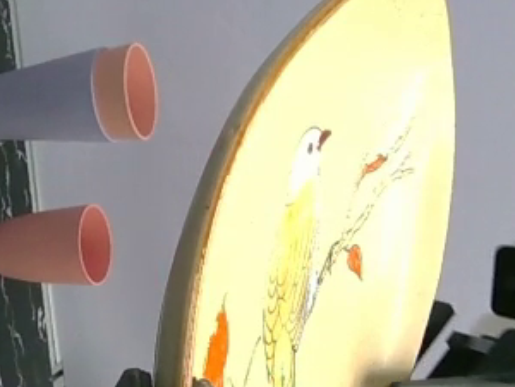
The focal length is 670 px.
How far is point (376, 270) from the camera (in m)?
0.24
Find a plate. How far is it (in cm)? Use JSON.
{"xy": [320, 251], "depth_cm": 20.3}
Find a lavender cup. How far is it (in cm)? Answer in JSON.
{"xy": [62, 97], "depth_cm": 60.3}
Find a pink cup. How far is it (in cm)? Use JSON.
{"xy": [45, 243], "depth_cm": 62.7}
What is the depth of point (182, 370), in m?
0.12
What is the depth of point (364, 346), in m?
0.25
